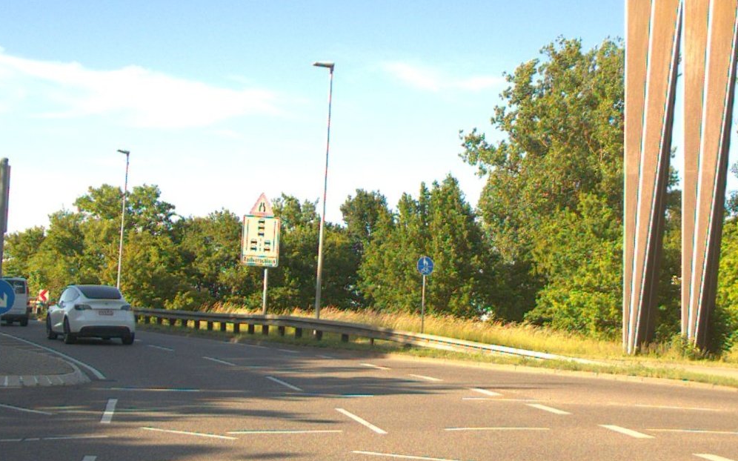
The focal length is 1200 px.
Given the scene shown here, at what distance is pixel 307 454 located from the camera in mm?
12504

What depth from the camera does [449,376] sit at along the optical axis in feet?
83.5

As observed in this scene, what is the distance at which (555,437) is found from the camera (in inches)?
583

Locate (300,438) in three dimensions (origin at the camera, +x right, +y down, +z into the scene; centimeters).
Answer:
(-80, 233, 1398)

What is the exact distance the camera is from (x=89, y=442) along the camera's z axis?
1290 cm

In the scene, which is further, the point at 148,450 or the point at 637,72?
the point at 637,72

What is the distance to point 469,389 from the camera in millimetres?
22121

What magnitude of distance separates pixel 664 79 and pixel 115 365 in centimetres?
2322

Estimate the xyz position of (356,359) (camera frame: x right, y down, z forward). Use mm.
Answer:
(-313, 3073, 29714)

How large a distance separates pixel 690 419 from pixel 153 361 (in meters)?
13.4

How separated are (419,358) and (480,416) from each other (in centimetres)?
1254

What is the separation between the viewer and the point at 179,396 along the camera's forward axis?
18.5 meters

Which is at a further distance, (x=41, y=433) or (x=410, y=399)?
(x=410, y=399)

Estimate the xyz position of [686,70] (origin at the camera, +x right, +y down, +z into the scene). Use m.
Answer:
(10.70, -5.14, 40.88)

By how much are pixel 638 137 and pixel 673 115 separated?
52.9 inches

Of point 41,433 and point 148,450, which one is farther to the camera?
point 41,433

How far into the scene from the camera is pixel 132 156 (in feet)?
201

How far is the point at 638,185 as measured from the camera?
41028 millimetres

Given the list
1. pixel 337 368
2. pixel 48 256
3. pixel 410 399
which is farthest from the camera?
pixel 48 256

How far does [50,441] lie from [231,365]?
13623 mm

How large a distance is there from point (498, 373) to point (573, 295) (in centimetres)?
5446

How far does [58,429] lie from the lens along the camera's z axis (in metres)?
13.9

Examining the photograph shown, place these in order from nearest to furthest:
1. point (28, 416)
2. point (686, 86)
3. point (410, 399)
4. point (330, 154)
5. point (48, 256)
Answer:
point (28, 416) → point (410, 399) → point (330, 154) → point (686, 86) → point (48, 256)
